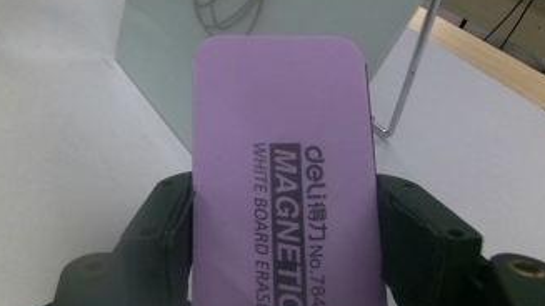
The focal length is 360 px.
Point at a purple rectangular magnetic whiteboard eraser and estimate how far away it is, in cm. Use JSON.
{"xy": [289, 295], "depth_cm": 7.8}
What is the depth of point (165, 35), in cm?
25.3
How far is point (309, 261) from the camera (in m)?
0.08
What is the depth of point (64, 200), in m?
0.22
